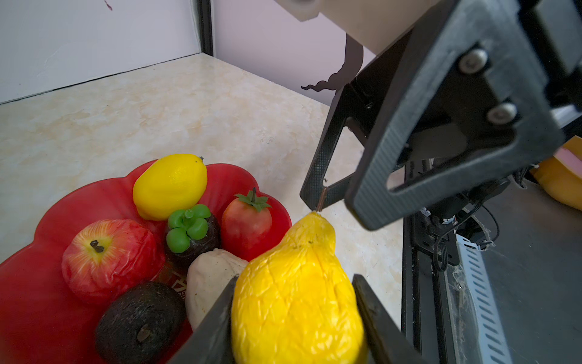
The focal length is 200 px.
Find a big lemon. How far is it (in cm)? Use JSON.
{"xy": [296, 317], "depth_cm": 6.4}
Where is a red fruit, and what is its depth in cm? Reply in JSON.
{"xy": [114, 257], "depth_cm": 17.1}
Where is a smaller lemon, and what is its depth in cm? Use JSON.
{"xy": [170, 186], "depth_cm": 22.4}
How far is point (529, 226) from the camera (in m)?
0.427
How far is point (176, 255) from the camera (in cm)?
20.4
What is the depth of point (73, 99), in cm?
39.4
